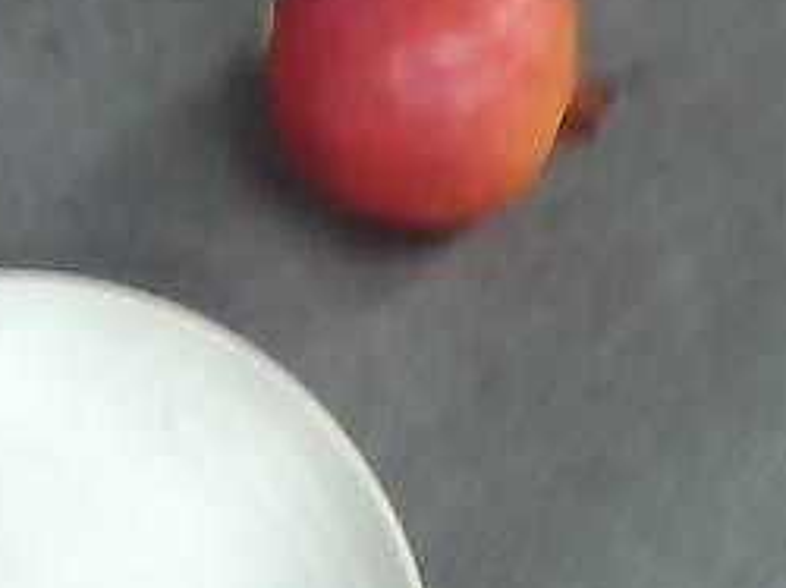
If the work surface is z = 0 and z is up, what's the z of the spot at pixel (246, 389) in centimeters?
2.0 cm.

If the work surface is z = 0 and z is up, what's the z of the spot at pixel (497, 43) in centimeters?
6.5 cm.

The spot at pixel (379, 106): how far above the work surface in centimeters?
5.5 cm.

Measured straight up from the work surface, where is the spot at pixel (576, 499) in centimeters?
0.0 cm.

